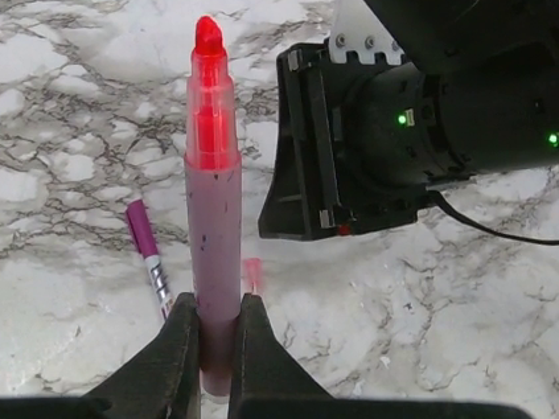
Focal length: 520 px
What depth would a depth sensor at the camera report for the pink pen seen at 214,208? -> 10.1 cm
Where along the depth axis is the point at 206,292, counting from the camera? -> 11.5 cm
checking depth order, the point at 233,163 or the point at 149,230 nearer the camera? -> the point at 233,163
